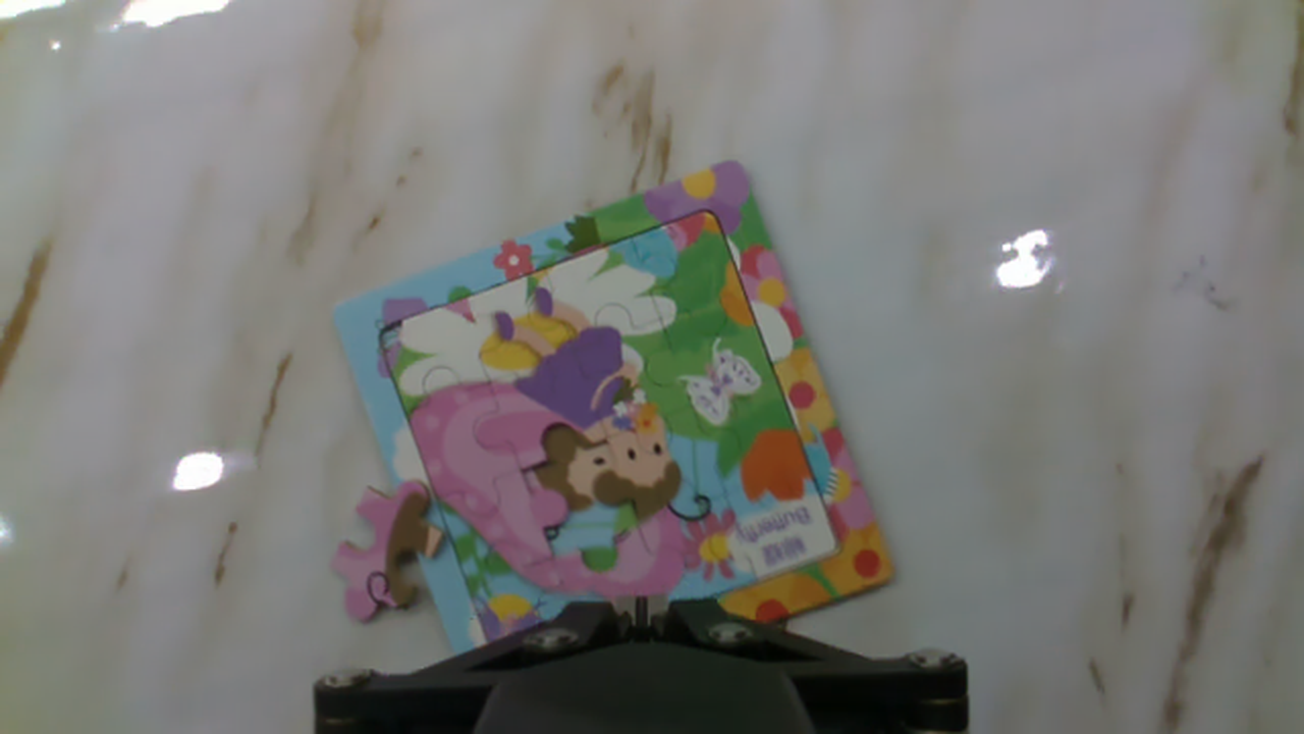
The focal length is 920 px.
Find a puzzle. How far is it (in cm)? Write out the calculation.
Position in the image: (595, 394)
Opposite edges: (428, 508), (815, 368)
Apparent size = sqrt((815 - 428)^2 + (508 - 368)^2) = 412 px
True size: about 13.8 cm
Distance from the camera = focal length * true size / apparent size = 920 * 13.8 / 412 = 30.8 cm
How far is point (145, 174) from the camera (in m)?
0.319
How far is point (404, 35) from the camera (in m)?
0.318
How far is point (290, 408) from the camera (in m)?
0.316
